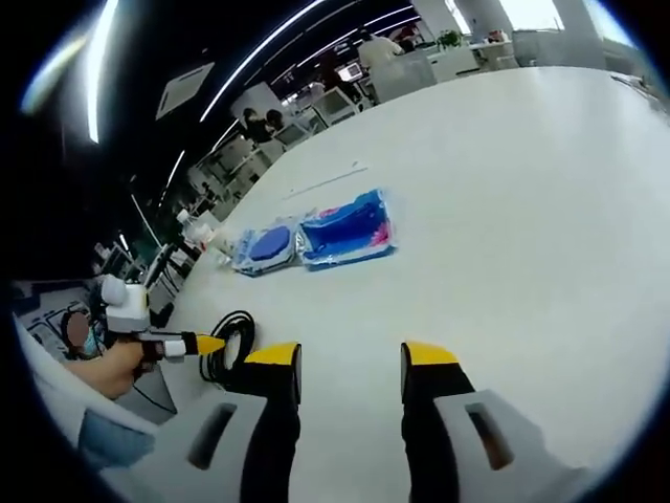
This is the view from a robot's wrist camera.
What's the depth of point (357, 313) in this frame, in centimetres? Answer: It's 20.8 cm away.
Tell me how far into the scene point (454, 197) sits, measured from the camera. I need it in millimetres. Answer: About 234 mm.
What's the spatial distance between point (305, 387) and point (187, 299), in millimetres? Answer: They're about 581 mm apart.
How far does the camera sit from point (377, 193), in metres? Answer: I'd estimate 0.247 m.
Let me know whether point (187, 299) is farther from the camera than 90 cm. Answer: No.
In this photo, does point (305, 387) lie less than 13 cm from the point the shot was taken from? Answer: No.
